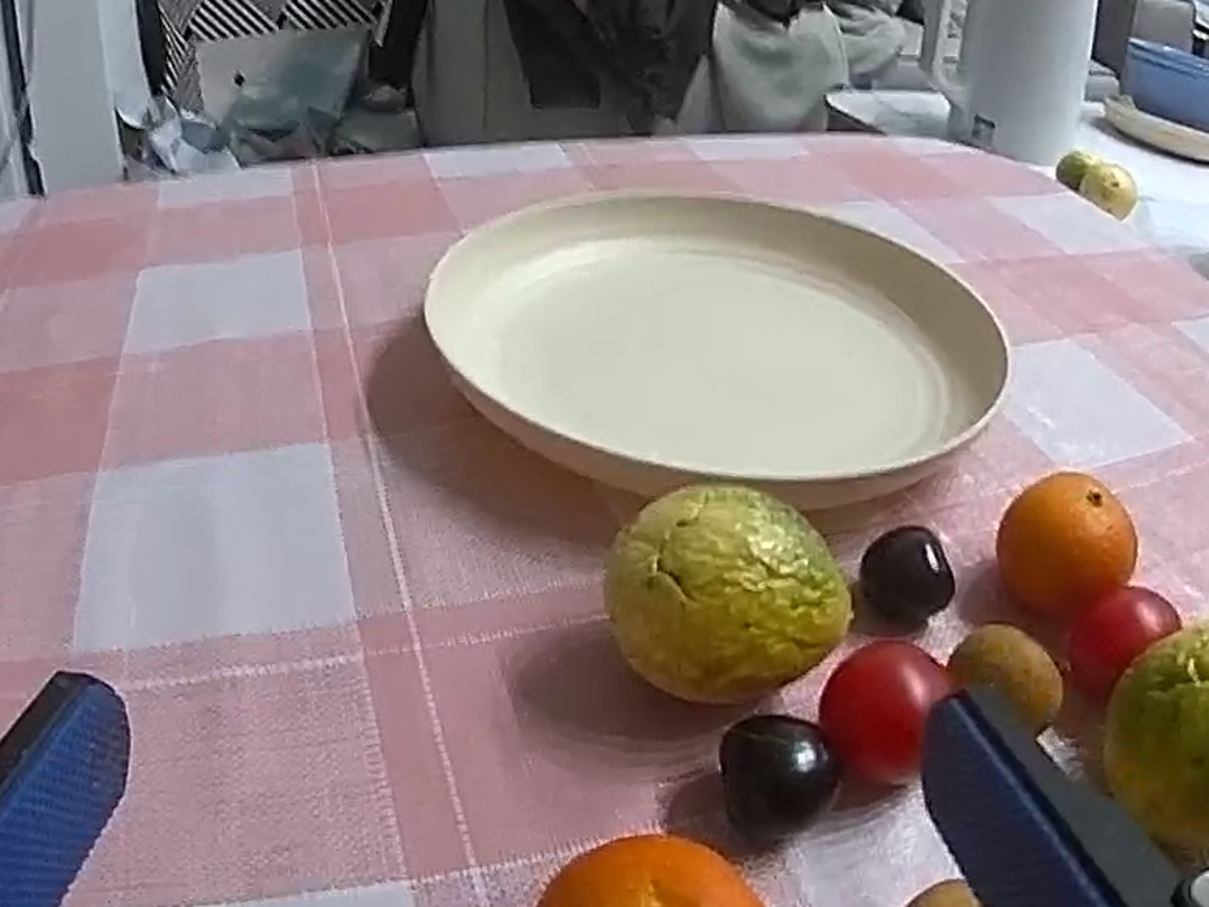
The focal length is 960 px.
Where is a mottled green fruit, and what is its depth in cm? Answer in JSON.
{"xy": [722, 587], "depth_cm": 18.4}
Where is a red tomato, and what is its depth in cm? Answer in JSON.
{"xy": [878, 699], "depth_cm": 17.8}
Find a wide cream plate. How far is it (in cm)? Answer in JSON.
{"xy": [654, 341], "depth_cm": 33.8}
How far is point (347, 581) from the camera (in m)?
0.243
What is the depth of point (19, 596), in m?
0.230
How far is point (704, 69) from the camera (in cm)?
121.0
